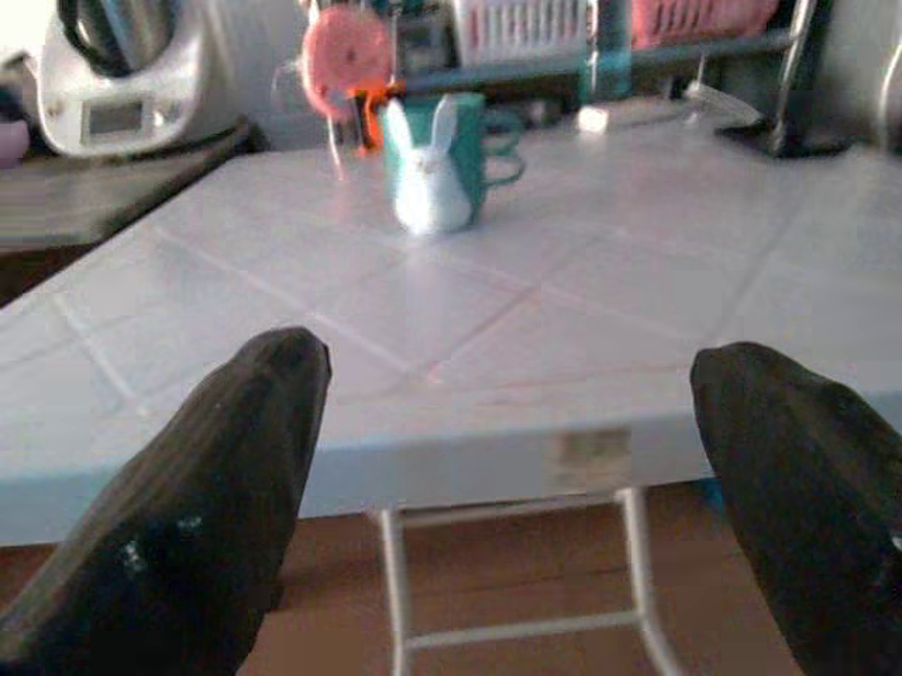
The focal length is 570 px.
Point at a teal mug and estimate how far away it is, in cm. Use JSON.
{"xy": [440, 151], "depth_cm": 39.7}
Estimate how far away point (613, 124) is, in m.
0.729
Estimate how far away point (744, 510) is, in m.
0.085
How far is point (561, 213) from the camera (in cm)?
44.5
